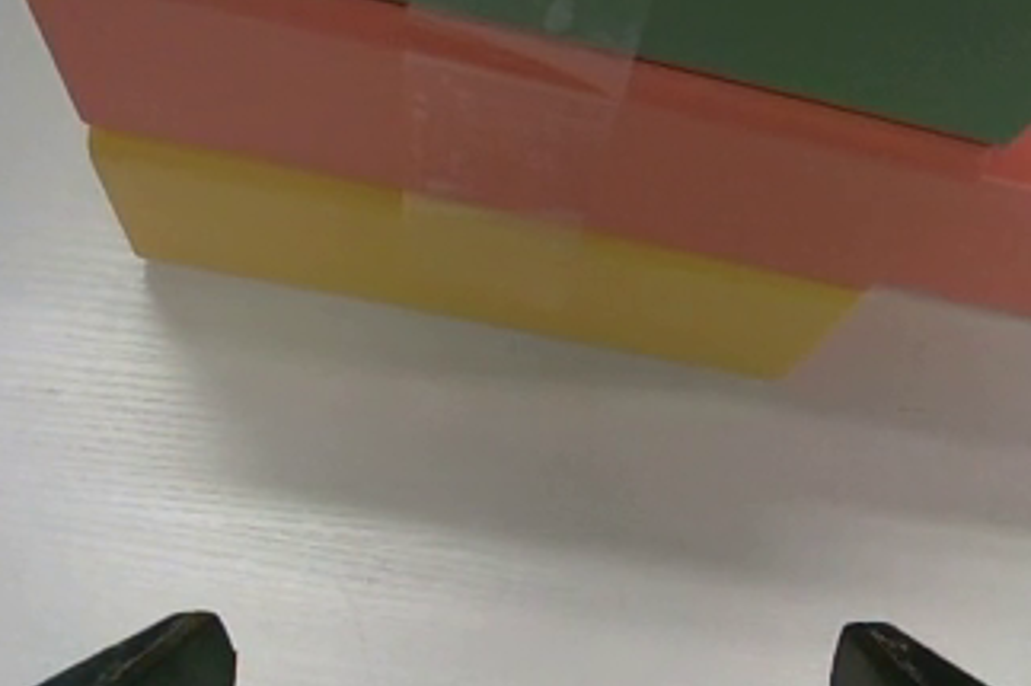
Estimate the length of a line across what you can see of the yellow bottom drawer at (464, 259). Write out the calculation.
Real size ≈ 19.3 cm
Opposite edges: (106, 190), (826, 330)
Size in the image = √((826 − 106)² + (330 − 190)²) = 733 px
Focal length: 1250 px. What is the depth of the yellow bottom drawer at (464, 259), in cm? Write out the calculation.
Depth = focal length × real size / size in the image = 1250 × 19.3 / 733 = 32.9 cm
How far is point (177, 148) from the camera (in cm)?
29.1
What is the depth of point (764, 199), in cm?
27.7
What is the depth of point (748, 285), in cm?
32.2
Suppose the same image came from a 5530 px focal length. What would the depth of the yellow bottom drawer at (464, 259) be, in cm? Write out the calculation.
Depth = focal length × real size / size in the image = 5530 × 19.3 / 733 = 145.6 cm
